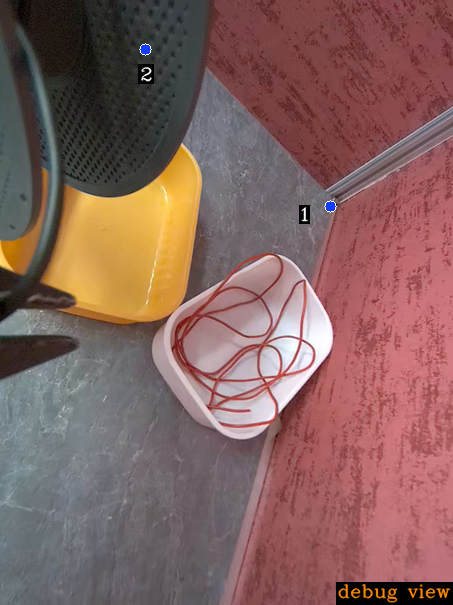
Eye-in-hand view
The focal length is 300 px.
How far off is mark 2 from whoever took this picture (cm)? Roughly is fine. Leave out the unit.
11
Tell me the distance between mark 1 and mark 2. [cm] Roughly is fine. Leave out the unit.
63
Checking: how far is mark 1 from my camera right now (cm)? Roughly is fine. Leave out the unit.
68
